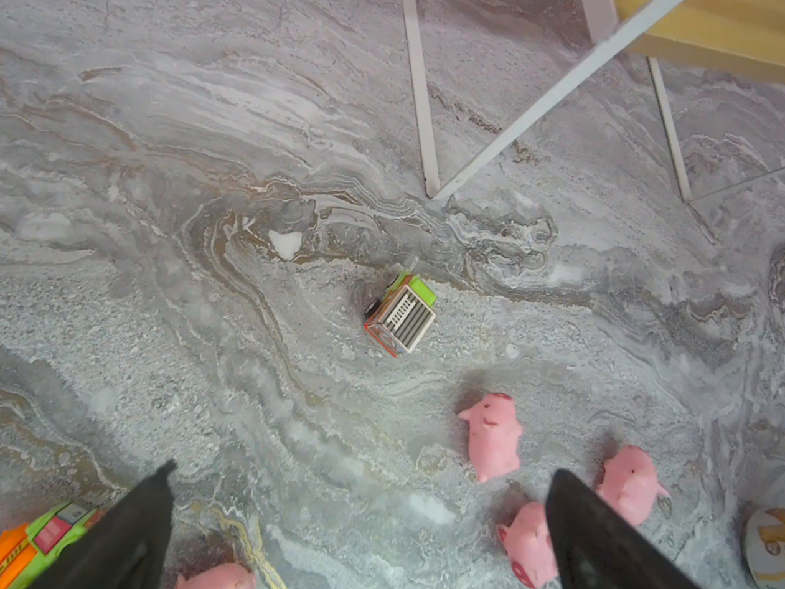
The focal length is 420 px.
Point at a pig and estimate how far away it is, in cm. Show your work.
Pixel: (495, 429)
Edges: (468, 443), (521, 427)
Apparent span = √((521 − 468)² + (443 − 427)²) = 55 px
Actual span ≈ 3.3 cm
Distance = focal length × actual span ÷ apparent span = 420 × 3.3 ÷ 55 = 25.2 cm
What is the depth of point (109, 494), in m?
0.209
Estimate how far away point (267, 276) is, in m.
0.260
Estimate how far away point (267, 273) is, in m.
0.260
